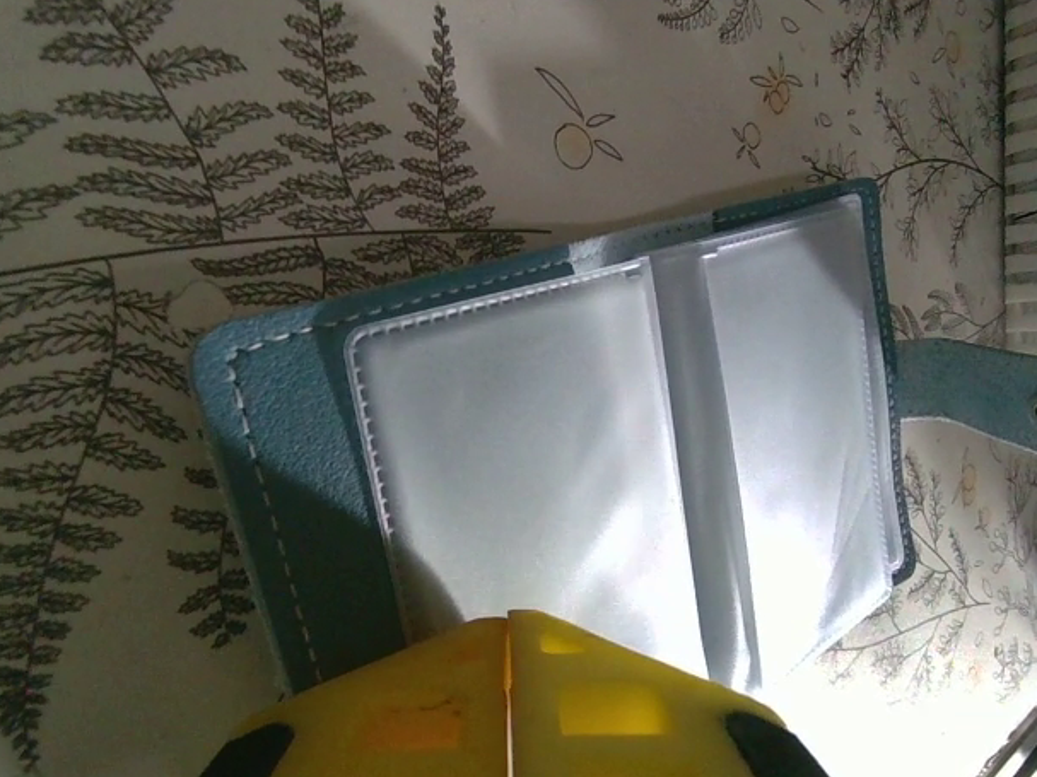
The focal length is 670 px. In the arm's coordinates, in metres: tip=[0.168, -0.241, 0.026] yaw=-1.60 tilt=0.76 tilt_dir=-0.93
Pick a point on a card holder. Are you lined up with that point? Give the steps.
Card holder: at (542, 453)
Where the gripper would land if lowered straight down: (458, 621)
Offset right in the image ≈ 0.012 m
Offset up in the image ≈ 0.026 m
Image right, in the arm's axes = (cos(yaw), sin(yaw)) = (cos(-1.60), sin(-1.60)) = (-0.029, -1.000)
Image up, in the arm's axes = (-sin(yaw), cos(yaw)) = (1.000, -0.029)
Move = offset right * image right + offset up * image up = 0.012 * (-0.029, -1.000) + 0.026 * (1.000, -0.029) = (0.026, -0.013) m
New position = tip + move = (0.168, -0.241) + (0.026, -0.013) = (0.194, -0.254) m
Length of the move = sqrt(0.026^2 + (-0.013)^2) = 0.029 m
Lined up (within 0.02 m)? 0.029 >= 0.02, so no
